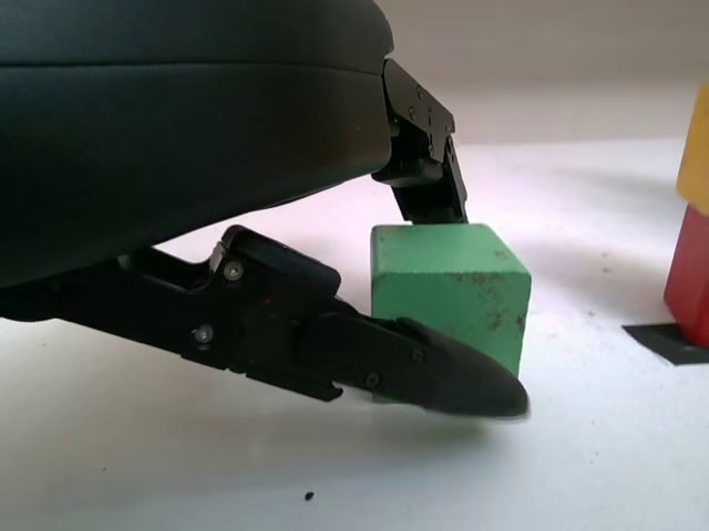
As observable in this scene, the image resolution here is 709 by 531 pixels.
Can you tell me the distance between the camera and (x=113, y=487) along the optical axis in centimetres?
12.1

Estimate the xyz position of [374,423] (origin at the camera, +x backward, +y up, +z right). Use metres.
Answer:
(-0.140, -0.052, 0.007)

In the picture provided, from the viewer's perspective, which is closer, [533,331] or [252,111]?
[252,111]

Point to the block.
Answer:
[448, 290]

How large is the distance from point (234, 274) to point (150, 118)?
0.04 metres

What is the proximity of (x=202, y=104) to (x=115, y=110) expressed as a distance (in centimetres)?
1.0

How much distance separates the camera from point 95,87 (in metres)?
0.05

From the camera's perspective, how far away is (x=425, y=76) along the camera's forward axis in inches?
22.84

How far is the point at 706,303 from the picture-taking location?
165 millimetres

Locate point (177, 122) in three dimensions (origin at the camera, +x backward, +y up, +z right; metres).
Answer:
(-0.053, 0.017, -0.022)

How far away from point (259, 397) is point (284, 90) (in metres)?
0.12

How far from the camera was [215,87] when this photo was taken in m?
0.06

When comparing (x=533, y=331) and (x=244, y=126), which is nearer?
(x=244, y=126)

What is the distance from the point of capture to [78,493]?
0.395 ft

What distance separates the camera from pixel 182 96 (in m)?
0.05

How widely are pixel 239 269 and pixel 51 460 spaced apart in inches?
4.12

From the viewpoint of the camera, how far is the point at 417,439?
0.436ft
